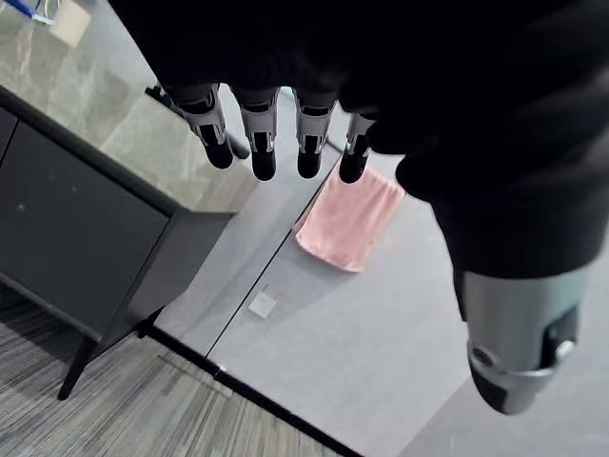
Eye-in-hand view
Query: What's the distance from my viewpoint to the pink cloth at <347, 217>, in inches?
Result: 37.8 inches.
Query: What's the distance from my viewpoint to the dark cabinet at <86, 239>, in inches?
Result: 21.7 inches.
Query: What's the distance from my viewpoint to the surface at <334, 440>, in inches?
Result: 43.4 inches.
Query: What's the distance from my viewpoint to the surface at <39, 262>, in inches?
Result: 21.8 inches.
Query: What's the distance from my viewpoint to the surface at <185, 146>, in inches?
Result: 21.6 inches.
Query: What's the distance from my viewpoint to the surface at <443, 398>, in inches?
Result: 42.9 inches.
